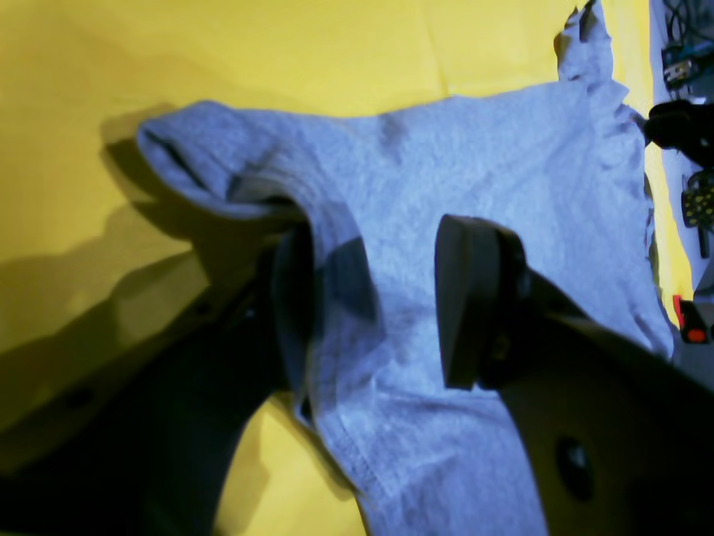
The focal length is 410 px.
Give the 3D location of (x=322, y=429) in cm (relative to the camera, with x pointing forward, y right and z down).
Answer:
(15.1, -1.2, 6.0)

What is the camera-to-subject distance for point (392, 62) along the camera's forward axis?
212mm

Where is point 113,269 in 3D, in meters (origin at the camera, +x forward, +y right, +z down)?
(0.129, -0.074, 0.000)

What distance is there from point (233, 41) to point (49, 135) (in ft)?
0.242

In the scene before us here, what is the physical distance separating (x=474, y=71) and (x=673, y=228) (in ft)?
1.993

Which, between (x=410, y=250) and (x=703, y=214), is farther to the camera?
(x=703, y=214)

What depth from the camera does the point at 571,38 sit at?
36.5cm

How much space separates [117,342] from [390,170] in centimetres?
12.4

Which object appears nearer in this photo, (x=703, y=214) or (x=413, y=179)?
(x=413, y=179)

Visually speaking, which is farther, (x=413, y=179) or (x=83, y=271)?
(x=413, y=179)

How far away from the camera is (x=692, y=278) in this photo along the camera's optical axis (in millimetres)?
727

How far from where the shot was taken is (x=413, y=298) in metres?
0.182

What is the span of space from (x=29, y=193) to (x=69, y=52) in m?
0.045

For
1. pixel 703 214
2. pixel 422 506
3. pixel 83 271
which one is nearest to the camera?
pixel 83 271

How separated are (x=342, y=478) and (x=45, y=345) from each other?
11.0cm

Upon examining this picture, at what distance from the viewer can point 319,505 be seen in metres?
0.162

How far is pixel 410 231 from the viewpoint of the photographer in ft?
0.613

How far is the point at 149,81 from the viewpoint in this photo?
140 mm

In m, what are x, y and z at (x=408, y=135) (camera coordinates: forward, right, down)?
(0.194, 0.025, -0.064)

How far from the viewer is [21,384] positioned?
0.114 m

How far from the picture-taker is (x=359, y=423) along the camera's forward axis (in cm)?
15.7

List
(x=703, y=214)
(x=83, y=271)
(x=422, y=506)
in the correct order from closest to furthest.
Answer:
1. (x=83, y=271)
2. (x=422, y=506)
3. (x=703, y=214)

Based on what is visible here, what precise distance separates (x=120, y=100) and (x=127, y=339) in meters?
0.076
